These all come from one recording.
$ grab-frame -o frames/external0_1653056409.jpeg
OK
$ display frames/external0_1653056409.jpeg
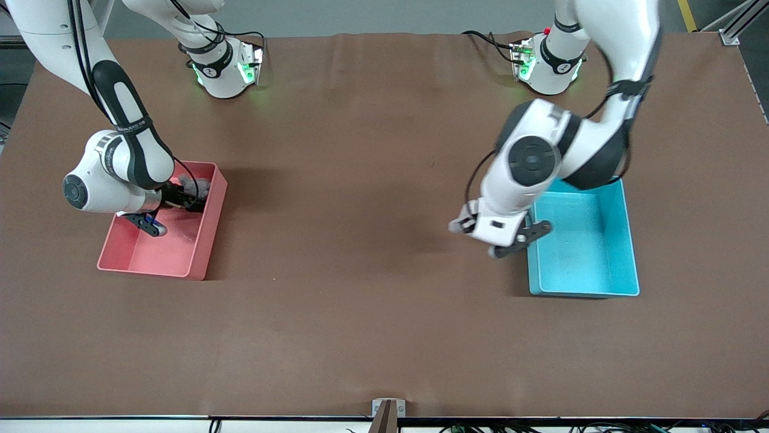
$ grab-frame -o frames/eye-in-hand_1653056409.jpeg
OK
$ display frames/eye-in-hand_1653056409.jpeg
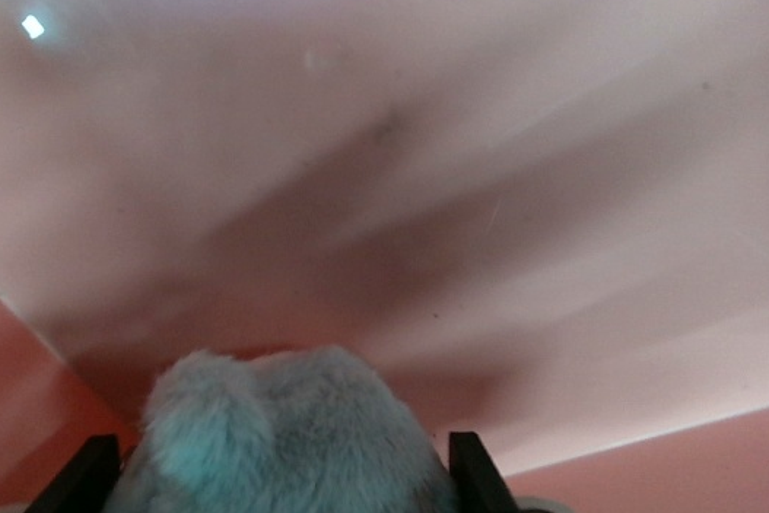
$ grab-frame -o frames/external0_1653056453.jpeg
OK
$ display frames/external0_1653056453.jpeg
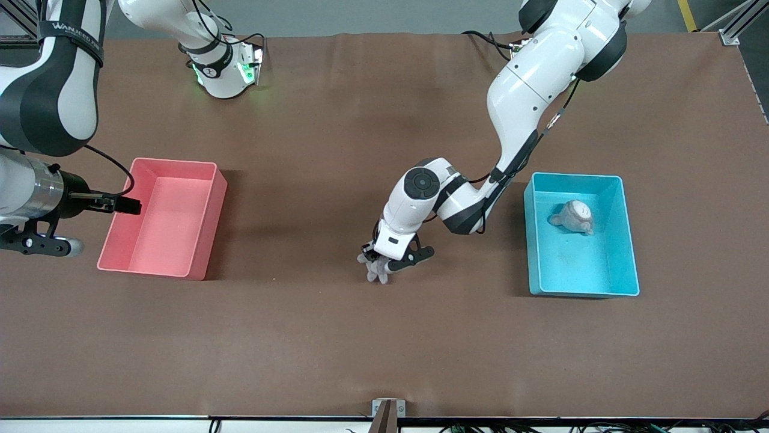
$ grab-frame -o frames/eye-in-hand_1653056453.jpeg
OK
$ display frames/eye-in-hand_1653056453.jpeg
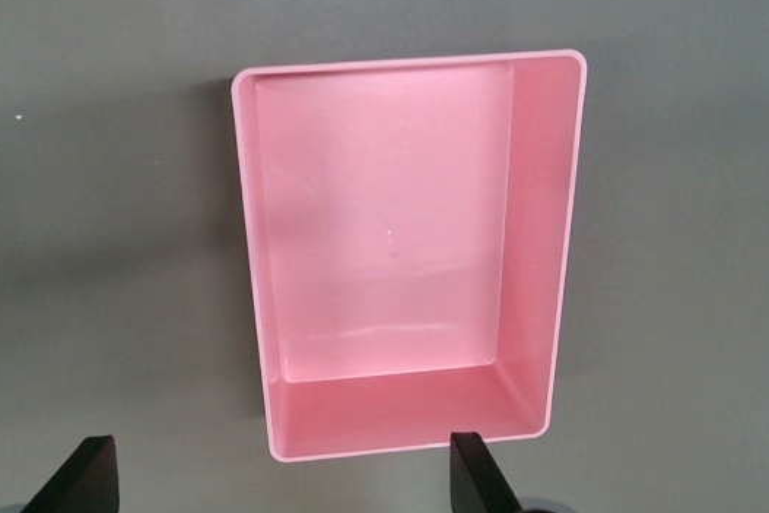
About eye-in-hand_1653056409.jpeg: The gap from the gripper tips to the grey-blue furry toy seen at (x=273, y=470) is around 43 millimeters.
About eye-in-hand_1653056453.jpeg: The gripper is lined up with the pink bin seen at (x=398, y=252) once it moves 86 millimeters right and 4 millimeters up.
